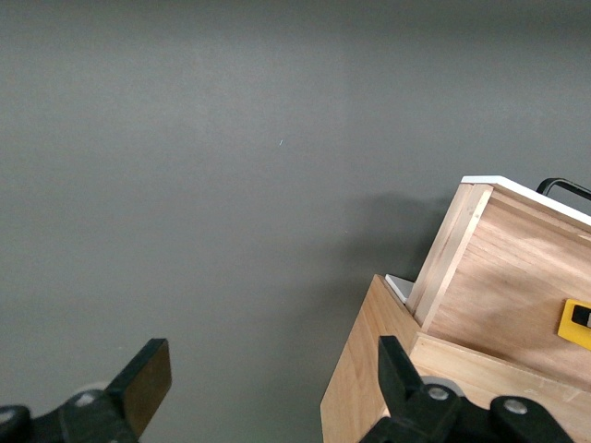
[request] In which direction and by how much should the end effector translate sideways to align with the black handle near column 565, row 184? No need to be exact. Spell it out.
[reply] right by three hundred twenty-three millimetres
[request] Estimate how much forward motion is left before the fingertips come level with the black handle near column 565, row 184. No need to be exact. Spell it out.
[reply] two hundred sixty millimetres
